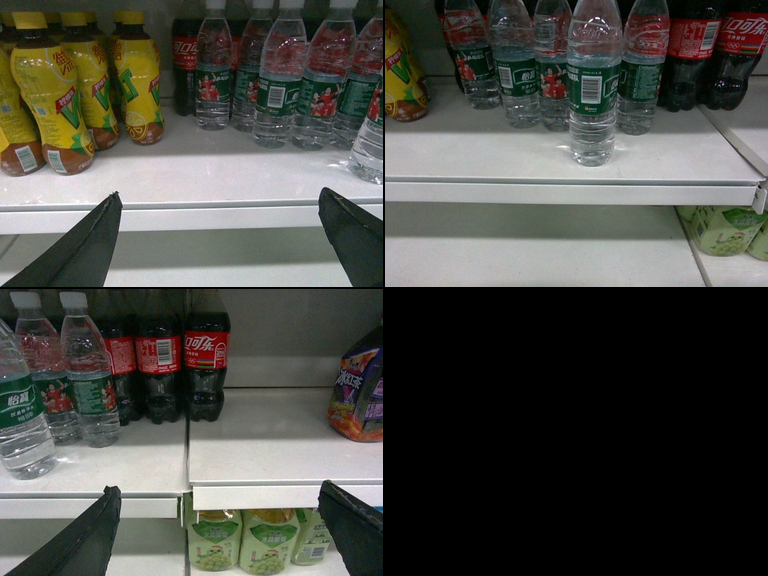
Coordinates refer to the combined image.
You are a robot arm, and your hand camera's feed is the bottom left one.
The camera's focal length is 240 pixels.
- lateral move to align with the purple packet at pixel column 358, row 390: 0.234 meters to the right.
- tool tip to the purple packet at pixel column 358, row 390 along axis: 0.278 meters.
